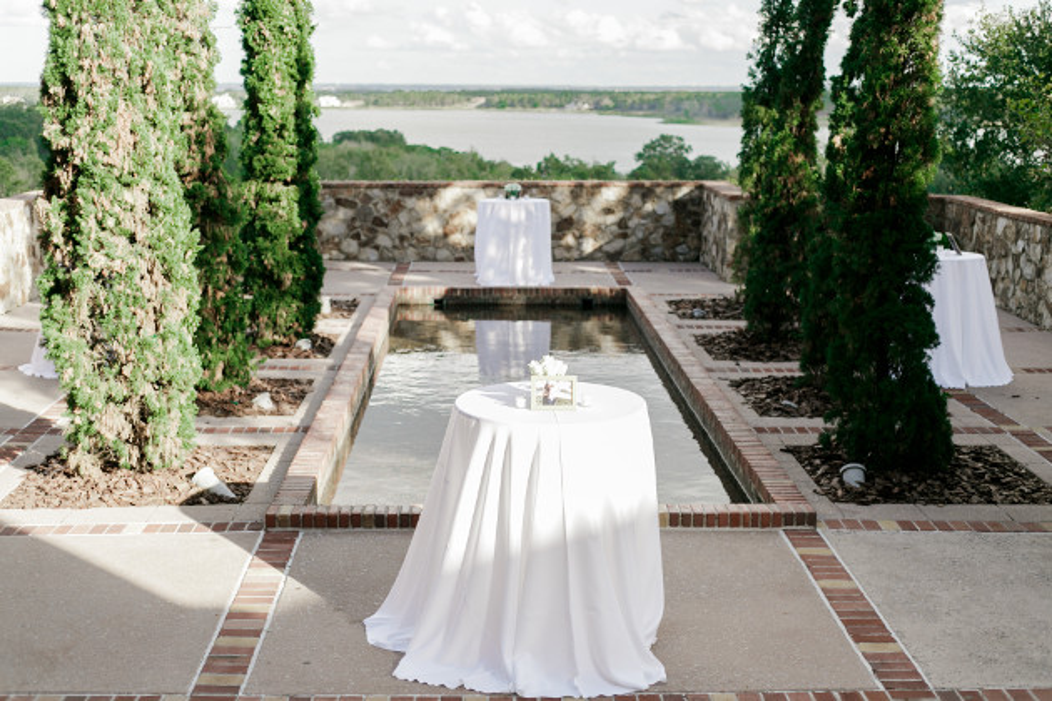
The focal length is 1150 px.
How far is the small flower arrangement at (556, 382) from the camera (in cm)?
488.7
